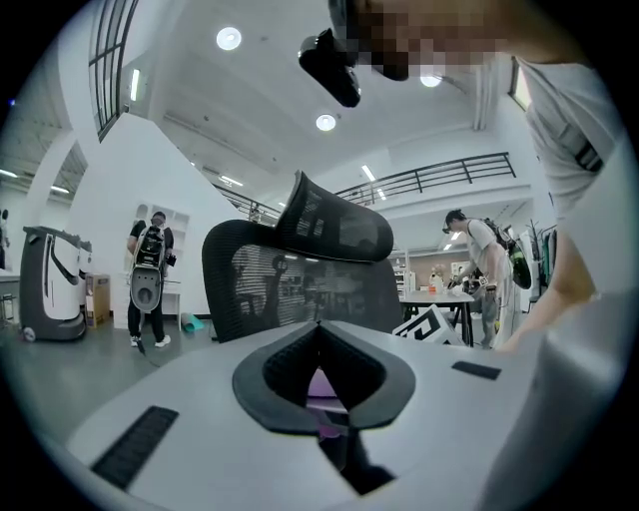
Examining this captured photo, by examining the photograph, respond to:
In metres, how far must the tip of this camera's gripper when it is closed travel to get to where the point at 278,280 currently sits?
0.132

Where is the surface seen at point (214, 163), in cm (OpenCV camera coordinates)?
(-382.9, -328.3, 438.7)

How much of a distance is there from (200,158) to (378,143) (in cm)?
589.0

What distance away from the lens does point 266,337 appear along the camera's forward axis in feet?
0.262

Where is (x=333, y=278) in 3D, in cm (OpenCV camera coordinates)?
(3.3, 5.7, 31.8)

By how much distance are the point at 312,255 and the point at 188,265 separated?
2823mm

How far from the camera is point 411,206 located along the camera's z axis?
3.178 meters

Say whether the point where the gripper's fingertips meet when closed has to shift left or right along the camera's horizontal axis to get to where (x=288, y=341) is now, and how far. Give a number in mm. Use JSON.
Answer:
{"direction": "left", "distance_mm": 25}

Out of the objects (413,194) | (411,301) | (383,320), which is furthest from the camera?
(413,194)

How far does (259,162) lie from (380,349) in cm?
644.0

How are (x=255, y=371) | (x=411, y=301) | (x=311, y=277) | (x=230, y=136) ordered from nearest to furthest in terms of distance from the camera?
(x=255, y=371) < (x=311, y=277) < (x=411, y=301) < (x=230, y=136)

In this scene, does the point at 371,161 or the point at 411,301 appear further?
the point at 371,161

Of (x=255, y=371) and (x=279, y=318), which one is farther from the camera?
(x=279, y=318)

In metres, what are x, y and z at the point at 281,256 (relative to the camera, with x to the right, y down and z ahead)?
(-0.061, 0.007, 0.238)

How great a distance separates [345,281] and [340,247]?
0.082m

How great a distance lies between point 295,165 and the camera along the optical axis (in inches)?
197.83

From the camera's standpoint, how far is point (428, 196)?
2.848m

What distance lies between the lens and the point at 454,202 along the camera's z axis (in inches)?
99.73

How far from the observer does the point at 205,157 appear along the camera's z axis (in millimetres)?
3998

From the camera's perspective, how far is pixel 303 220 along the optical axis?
0.822 feet

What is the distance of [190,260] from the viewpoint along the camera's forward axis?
209.9 cm

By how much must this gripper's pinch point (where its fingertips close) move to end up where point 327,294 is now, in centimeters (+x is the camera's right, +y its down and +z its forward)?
(1.1, 3.1, 18.2)

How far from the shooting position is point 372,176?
4.411m

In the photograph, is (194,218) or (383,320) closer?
(383,320)

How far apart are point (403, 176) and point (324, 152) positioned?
8.344 feet

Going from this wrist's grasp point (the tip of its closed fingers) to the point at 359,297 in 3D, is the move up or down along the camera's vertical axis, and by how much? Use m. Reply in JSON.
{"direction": "down", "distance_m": 0.059}

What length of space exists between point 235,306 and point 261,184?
7.043m
